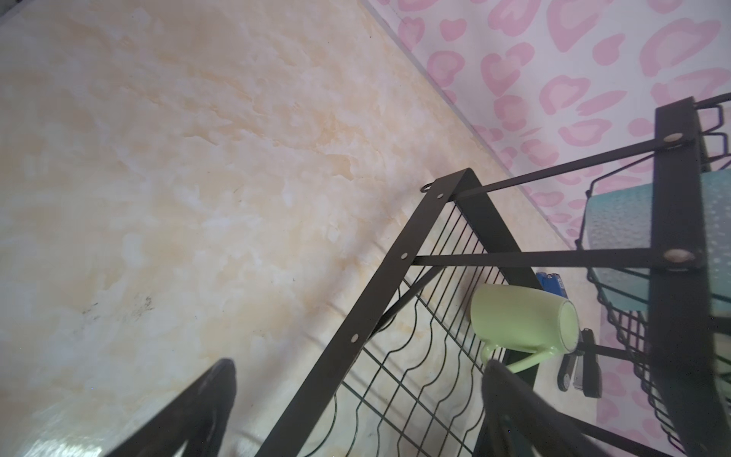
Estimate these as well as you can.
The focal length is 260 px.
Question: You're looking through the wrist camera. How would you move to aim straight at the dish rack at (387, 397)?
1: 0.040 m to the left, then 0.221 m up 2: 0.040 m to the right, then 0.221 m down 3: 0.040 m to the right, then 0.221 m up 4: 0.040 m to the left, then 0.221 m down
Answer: 2

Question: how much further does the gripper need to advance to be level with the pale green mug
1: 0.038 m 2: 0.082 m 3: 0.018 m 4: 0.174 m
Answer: 4

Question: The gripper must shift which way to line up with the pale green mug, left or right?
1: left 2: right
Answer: 2

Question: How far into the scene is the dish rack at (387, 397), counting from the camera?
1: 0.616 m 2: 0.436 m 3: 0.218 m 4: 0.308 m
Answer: 4

